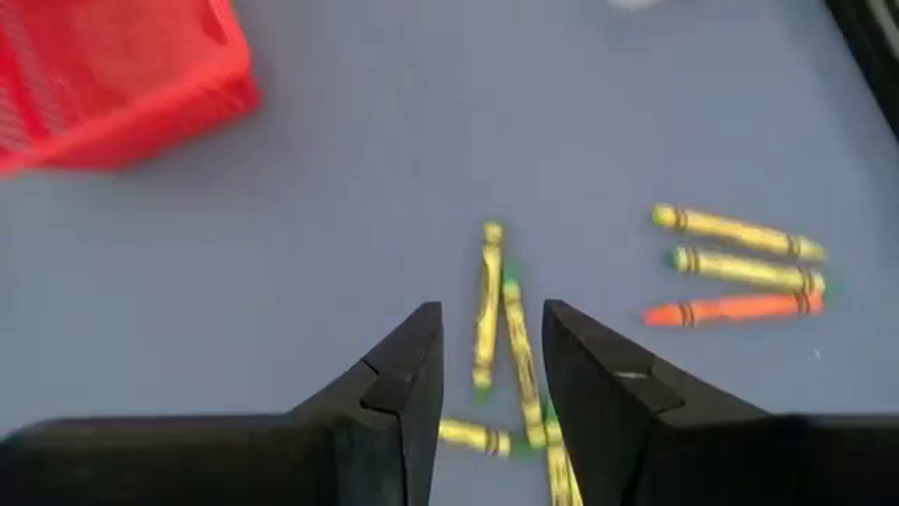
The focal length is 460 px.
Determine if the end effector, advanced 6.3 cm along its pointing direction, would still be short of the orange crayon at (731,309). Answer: Yes.
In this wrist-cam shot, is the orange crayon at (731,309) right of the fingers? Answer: Yes.
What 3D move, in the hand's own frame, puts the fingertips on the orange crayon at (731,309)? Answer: 13.5 cm to the right, then 5.6 cm down, then 11.1 cm forward.
